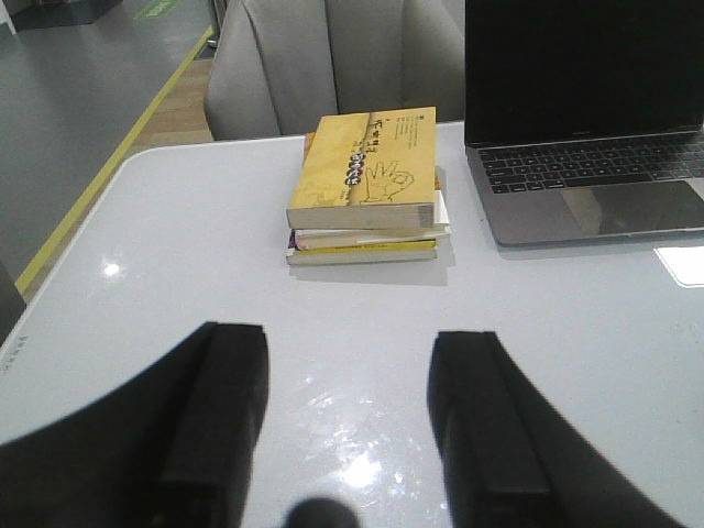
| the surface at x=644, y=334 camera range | 0.447 metres |
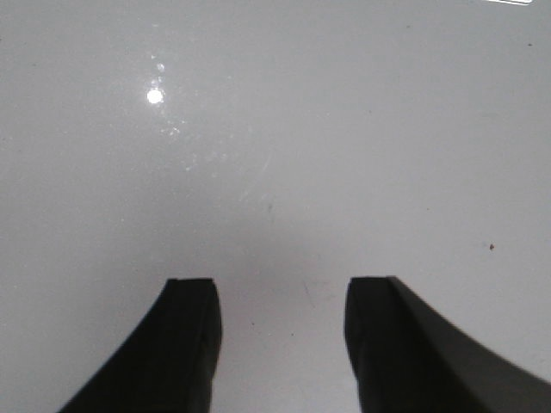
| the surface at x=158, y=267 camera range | 0.270 metres |
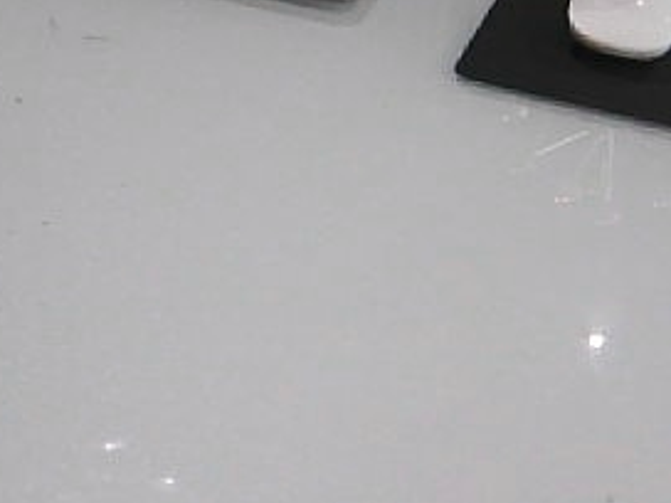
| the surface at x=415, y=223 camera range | 0.458 metres |
